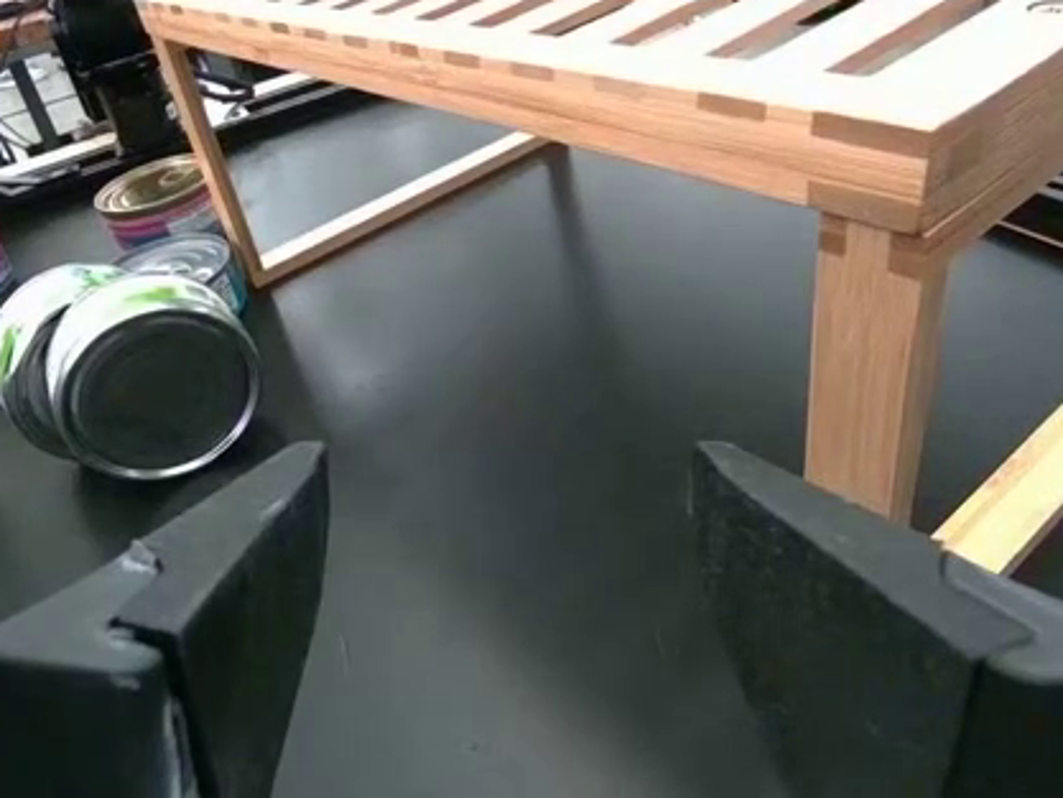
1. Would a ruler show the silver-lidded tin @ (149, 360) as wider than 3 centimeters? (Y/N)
Y
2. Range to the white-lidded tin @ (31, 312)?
34.5 centimeters
